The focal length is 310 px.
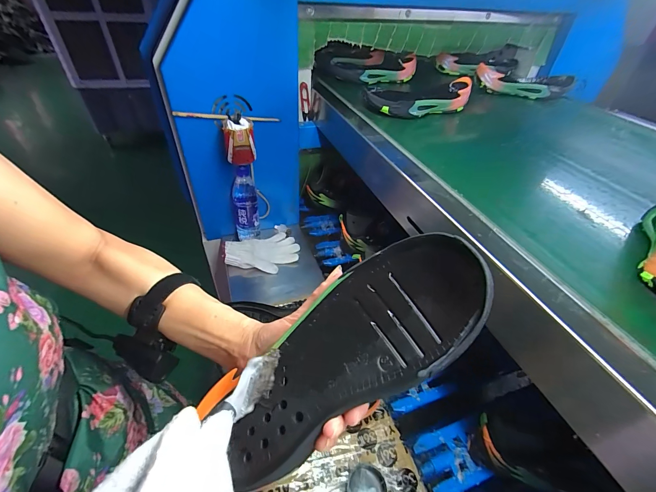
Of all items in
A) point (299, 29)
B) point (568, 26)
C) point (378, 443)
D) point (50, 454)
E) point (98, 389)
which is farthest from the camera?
point (568, 26)

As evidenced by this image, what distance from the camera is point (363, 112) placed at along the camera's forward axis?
657mm

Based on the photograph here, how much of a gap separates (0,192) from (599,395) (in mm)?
894

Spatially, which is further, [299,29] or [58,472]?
[299,29]

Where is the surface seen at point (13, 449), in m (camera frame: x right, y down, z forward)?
(-0.191, 0.124, 0.187)

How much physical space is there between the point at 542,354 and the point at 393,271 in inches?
23.97

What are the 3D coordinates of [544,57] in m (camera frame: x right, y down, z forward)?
(0.621, -0.541, 0.883)

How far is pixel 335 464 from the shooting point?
0.497m

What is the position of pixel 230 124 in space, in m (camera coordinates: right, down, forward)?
(-0.206, -0.258, 0.653)

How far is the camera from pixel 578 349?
2.005 feet

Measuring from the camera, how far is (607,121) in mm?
683

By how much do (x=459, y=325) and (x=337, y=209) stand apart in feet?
2.750

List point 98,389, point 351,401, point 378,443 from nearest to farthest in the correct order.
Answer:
point 351,401 < point 98,389 < point 378,443

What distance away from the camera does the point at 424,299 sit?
229mm

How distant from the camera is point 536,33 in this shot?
0.826 metres

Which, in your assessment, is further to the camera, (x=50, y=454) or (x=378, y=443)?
(x=378, y=443)

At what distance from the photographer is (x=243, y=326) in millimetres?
305

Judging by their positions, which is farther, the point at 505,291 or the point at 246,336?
the point at 505,291

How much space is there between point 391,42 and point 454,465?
900 millimetres

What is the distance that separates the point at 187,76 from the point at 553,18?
101.0 centimetres

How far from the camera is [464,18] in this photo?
745 mm

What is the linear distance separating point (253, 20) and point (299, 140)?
27.3 cm

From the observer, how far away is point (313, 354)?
25.6cm
